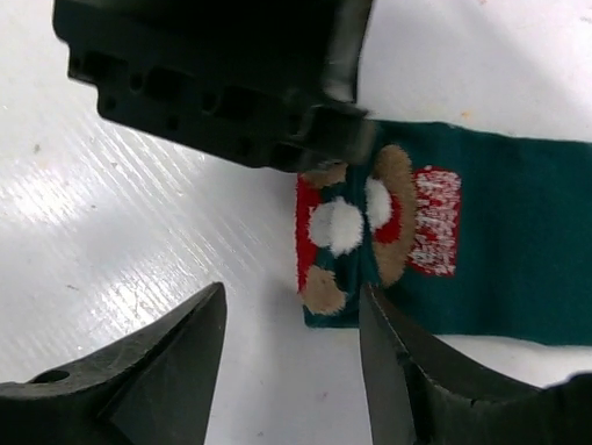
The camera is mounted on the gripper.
the dark teal fabric sock seen at (531, 239) side-to-side offset from the gripper axis ... right 9.6 cm
jaw tips to the dark teal fabric sock seen at (531, 239) forward along the gripper's pointing direction ... 3.7 cm
